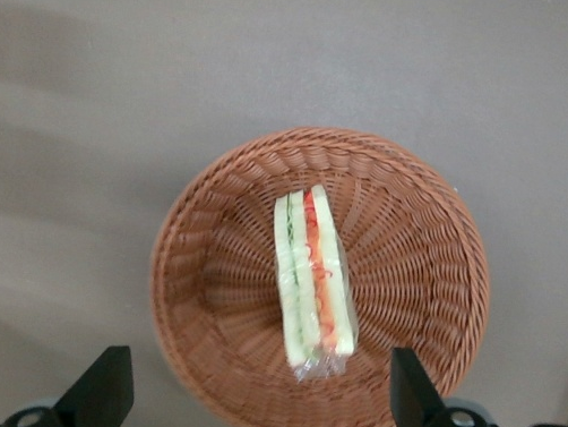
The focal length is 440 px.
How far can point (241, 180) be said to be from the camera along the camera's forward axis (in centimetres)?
38.9

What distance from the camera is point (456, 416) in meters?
0.103

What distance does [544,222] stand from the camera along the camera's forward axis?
1.335ft

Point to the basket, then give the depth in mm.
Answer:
[418,274], 409 mm

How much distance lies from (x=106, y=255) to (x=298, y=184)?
8.09 inches

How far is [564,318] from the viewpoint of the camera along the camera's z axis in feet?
1.379

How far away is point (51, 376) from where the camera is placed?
18.45 inches

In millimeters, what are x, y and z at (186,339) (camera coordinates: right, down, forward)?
(-90, 116, 408)

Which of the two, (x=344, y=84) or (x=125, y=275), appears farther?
(x=125, y=275)

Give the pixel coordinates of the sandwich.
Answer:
(315, 282)

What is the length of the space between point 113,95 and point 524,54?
1.240 ft

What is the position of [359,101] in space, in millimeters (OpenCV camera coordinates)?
(69, -103, 401)

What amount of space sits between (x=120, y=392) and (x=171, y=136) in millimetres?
311

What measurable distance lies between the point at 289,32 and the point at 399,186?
0.560 ft

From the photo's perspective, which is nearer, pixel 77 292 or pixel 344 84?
pixel 344 84

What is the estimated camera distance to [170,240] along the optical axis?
1.238 feet

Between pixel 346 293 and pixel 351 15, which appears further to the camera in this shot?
pixel 351 15

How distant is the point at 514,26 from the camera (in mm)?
381

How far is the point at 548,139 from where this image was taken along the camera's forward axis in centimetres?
39.4
